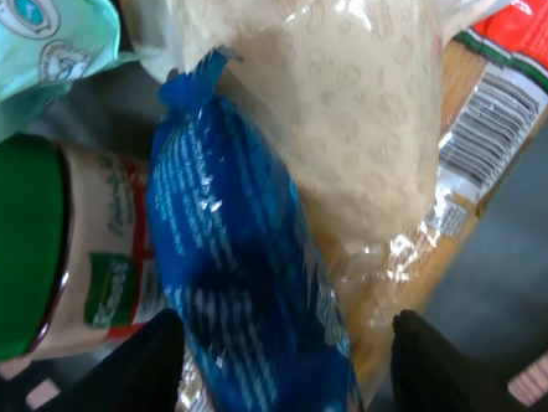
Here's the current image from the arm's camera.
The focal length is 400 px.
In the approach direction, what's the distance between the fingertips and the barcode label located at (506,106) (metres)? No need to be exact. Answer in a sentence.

Ignoring sideways offset, the barcode label located at (506,106) is ahead of the fingertips along the gripper's axis by 0.06 metres.

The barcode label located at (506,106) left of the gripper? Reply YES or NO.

NO

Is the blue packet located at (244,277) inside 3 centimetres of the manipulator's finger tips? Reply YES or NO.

YES

